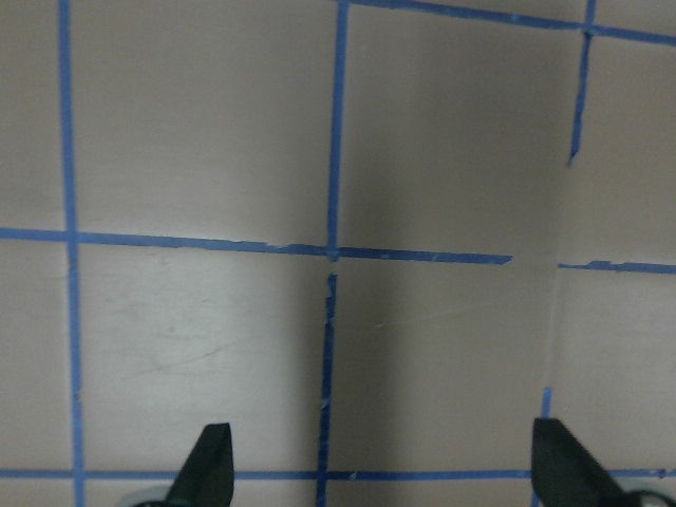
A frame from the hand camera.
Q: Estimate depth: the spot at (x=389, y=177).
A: 47.0 centimeters
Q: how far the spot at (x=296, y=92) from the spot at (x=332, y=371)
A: 26.6 centimeters
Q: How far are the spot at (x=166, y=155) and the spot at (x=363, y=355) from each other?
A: 26.3 centimeters
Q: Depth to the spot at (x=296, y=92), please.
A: 44.4 centimeters
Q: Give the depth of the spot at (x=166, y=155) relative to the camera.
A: 43.0 centimeters
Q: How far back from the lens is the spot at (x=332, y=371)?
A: 48.2 centimeters
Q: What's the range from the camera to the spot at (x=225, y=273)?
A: 45.2 centimeters
